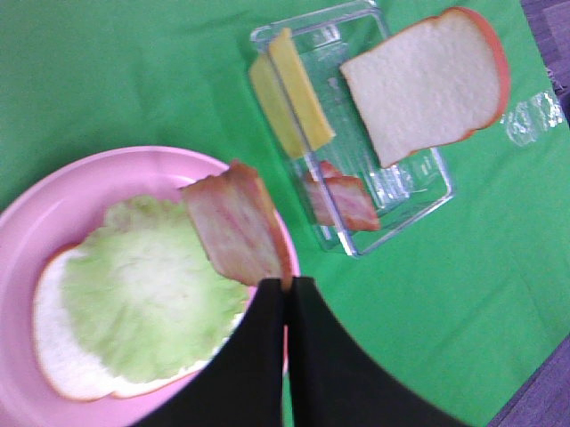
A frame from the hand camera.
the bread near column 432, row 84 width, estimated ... 13.6 centimeters
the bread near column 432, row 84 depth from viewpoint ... 35.6 centimeters
